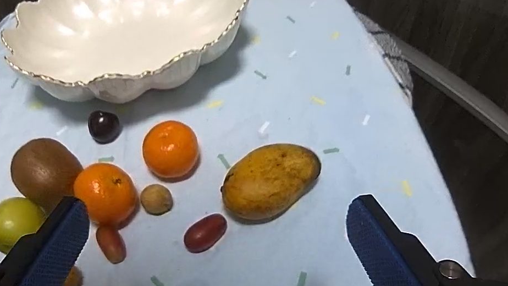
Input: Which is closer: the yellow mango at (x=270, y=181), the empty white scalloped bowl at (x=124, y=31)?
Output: The yellow mango.
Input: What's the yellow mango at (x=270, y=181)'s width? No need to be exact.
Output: 5 cm.
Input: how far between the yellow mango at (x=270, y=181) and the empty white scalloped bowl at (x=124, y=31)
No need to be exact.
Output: 29 cm.
